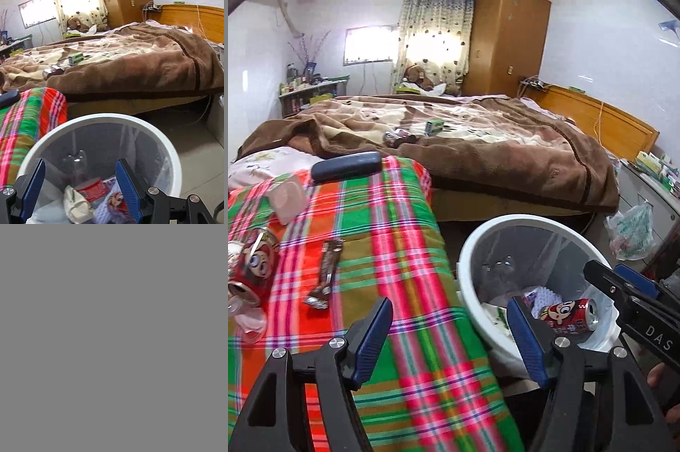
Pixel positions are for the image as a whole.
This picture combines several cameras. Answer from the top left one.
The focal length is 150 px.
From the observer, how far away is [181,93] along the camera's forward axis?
696 mm

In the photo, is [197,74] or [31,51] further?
[31,51]

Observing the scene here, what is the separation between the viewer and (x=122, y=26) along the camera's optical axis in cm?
177.0

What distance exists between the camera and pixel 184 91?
0.692 m

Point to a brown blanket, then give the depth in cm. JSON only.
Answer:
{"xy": [131, 66], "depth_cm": 63.4}

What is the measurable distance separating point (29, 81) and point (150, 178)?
68.8 centimetres

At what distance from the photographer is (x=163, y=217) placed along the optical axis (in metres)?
0.056

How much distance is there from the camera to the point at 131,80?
62.7cm

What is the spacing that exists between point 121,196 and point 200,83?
715 mm

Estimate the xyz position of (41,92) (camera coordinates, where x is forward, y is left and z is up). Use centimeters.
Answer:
(44.5, 22.8, 6.8)

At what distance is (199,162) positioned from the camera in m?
0.706

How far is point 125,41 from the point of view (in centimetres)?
116.7

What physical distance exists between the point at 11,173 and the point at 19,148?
6.2cm

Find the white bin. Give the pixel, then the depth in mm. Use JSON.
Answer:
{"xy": [167, 155], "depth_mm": 201}

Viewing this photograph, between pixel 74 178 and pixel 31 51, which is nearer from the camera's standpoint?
pixel 74 178

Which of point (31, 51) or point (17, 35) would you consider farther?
point (17, 35)

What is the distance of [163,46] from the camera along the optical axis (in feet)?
2.830

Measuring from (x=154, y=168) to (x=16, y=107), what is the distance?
0.375m

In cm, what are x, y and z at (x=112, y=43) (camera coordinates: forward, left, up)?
(113.7, -2.8, 55.5)
